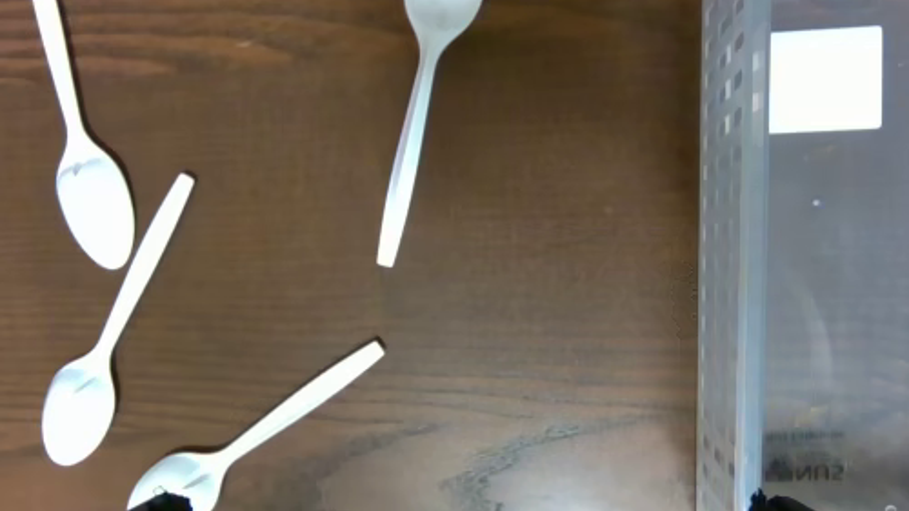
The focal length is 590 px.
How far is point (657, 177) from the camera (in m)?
0.277
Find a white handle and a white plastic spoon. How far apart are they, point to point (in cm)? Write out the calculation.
White handle: at (148, 253), depth ≈ 29.8 cm
White plastic spoon: at (80, 397), depth ≈ 30.5 cm
Offset in the image plane ≈ 8.4 cm
Depth offset = 30.5 − 29.8 = 0.7 cm
Straight-line distance = √(offset in the image plane² + depth offset²) = √(8.4² + 0.7²) = 8.4 cm
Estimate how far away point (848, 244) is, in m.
0.271
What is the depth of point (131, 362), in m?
0.305
